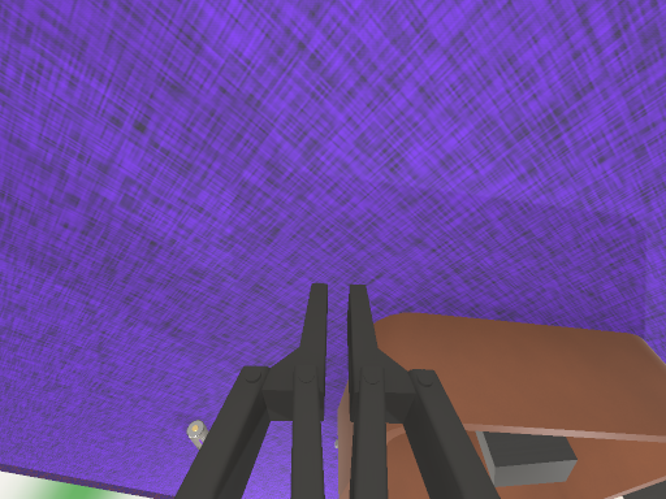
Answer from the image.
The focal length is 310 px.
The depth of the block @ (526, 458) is 17.7 cm.
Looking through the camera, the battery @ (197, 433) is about 25.7 cm away.
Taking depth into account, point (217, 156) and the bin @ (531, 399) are 17.4 cm apart.
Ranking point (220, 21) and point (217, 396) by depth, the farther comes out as point (217, 396).
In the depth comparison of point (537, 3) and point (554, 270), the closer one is point (537, 3).
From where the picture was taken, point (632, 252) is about 14.7 cm away.
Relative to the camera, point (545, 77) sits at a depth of 10.0 cm.
